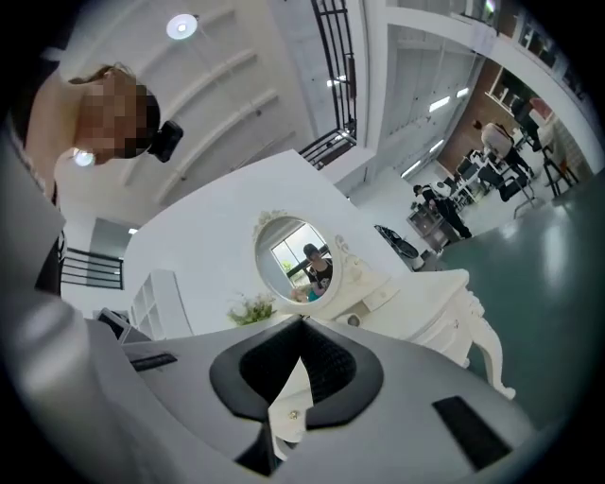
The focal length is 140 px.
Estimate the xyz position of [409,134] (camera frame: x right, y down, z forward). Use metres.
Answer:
(2.630, -2.613, 2.523)

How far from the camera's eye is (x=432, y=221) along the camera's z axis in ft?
9.44

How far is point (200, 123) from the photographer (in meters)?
2.62

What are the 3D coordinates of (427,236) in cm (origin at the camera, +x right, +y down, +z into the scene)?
(309.2, -9.7, 286.5)

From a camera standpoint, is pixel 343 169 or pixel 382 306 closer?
pixel 382 306

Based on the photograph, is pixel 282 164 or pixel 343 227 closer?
pixel 343 227

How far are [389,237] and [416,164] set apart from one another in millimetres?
3265

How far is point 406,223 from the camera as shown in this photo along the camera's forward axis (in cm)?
310.0

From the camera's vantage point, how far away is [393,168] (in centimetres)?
362.8

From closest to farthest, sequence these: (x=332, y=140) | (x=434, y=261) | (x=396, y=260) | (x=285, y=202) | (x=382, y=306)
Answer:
(x=382, y=306)
(x=396, y=260)
(x=285, y=202)
(x=434, y=261)
(x=332, y=140)

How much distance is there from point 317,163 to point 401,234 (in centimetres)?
259.4

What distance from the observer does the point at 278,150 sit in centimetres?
442.0

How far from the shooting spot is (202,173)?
12.212 ft

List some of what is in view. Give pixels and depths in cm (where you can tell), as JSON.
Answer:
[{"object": "flowers", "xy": [251, 307], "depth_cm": 46.0}, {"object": "mirror", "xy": [293, 260]}, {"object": "table", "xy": [444, 302]}]

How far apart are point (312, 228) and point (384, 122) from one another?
250.1 cm

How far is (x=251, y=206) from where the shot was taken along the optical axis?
1.02 metres

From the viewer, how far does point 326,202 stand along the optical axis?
87.9 centimetres

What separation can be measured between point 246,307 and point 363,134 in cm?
324.2
